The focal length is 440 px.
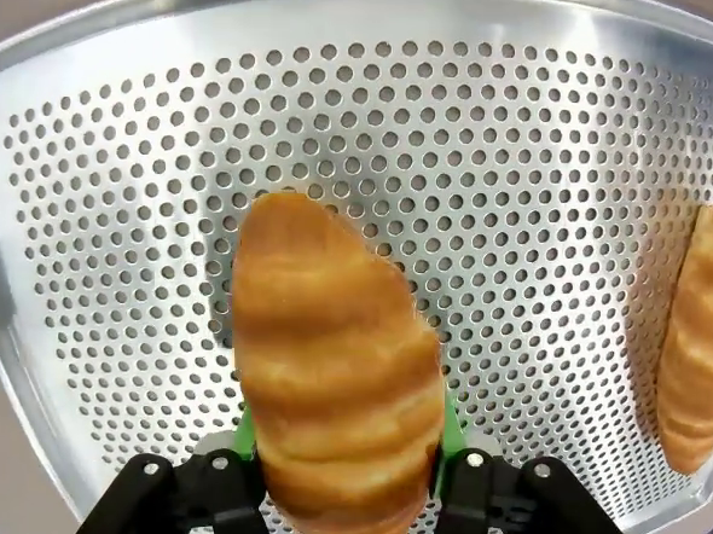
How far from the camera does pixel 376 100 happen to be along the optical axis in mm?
126

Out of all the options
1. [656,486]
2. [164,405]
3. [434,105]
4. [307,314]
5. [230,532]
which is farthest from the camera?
[656,486]

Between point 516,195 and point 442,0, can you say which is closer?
point 442,0

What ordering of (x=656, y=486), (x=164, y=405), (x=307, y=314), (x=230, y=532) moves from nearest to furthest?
(x=230, y=532)
(x=307, y=314)
(x=164, y=405)
(x=656, y=486)

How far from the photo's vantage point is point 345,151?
13.0 centimetres

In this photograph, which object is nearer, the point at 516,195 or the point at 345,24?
the point at 345,24

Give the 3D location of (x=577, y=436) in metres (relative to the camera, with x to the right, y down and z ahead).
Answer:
(0.106, 0.080, 0.180)

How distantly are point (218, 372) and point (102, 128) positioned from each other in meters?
0.10

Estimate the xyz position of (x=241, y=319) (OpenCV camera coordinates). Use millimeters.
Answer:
(-29, 13, 108)

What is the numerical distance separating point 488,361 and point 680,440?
0.12m

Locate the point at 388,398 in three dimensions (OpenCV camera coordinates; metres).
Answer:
(0.008, 0.032, 0.102)

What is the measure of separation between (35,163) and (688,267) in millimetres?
254

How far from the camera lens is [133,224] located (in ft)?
0.43

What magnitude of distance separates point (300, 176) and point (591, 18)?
116 mm

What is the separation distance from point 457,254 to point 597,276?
0.06m

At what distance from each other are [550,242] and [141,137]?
0.14 meters

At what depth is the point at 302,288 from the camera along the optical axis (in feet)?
0.33

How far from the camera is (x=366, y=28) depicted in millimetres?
118

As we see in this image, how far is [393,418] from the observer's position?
0.10 metres

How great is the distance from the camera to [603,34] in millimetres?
122

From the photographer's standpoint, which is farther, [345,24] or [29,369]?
[29,369]

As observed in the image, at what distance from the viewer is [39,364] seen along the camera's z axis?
0.14 meters

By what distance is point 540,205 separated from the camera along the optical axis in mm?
141
